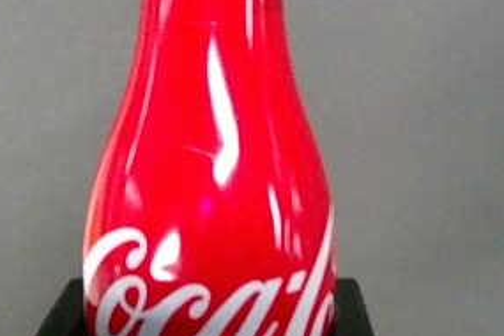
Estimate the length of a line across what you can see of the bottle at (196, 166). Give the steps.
Physical size ≈ 4.3 cm
Edges: (99, 166), (322, 166)
Size in the image = 322 - 99 = 223 px
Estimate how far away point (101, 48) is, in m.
0.34
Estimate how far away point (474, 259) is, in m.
0.36
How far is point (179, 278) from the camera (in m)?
0.12
